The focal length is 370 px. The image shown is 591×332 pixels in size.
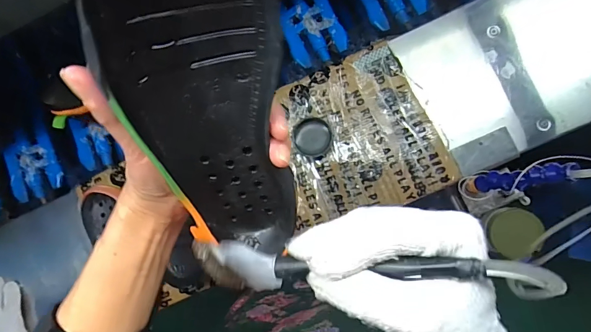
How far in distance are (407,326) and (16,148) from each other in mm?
754

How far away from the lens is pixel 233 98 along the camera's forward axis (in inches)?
8.48

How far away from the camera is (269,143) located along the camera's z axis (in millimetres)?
229

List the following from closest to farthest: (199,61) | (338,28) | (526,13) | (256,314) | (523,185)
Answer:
(199,61) → (523,185) → (256,314) → (338,28) → (526,13)

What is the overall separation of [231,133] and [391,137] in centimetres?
37.9

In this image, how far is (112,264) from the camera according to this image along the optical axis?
10.21 inches

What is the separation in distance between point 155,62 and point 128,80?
17 mm

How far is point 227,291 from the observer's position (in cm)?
62.6

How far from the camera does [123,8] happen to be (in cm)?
17.3

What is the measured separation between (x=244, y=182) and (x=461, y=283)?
148 millimetres

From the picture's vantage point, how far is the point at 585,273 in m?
0.840

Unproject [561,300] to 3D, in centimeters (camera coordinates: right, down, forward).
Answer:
(65.7, 33.1, 91.1)

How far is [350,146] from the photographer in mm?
565

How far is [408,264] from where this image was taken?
0.203 m

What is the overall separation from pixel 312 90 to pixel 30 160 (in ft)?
1.716

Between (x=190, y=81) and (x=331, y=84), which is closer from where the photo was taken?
(x=190, y=81)

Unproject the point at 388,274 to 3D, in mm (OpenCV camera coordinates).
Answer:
(52, 60, 205)

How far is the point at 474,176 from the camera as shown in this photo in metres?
0.531

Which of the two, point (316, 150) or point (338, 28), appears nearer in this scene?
point (316, 150)

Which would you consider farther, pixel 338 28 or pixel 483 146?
pixel 338 28

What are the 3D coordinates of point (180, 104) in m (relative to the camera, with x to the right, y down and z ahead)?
(-0.066, -0.035, 0.213)

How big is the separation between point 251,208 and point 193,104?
96 mm

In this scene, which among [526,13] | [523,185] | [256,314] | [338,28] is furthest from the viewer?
[526,13]
